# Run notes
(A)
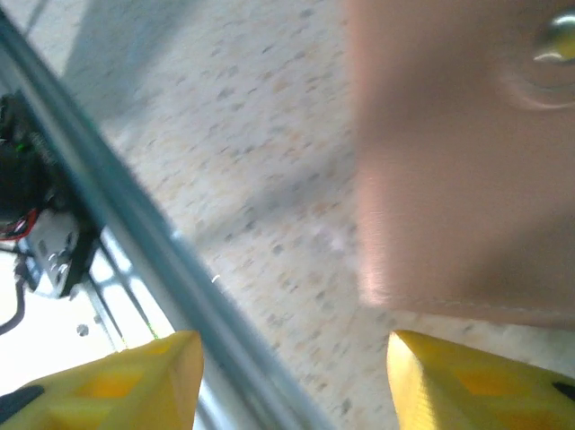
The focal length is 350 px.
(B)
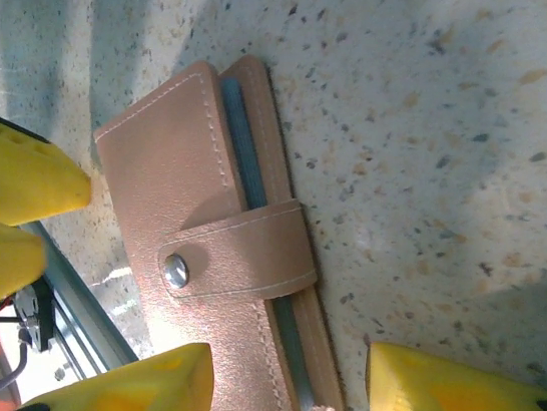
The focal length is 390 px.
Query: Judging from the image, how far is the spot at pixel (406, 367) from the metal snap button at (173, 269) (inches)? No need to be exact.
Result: 3
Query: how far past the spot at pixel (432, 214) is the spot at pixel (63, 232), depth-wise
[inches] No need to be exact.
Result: 7
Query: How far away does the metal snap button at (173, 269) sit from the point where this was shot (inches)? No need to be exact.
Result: 4
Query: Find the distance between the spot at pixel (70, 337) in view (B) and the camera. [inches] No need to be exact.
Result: 12
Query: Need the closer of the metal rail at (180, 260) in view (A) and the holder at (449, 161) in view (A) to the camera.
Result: holder
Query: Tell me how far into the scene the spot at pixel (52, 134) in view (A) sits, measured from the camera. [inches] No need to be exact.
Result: 11
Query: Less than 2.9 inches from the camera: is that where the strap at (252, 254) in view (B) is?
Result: no
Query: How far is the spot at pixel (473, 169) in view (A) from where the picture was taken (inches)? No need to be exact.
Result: 4
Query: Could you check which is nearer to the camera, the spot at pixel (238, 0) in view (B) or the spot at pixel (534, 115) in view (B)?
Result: spot at pixel (534, 115) in view (B)
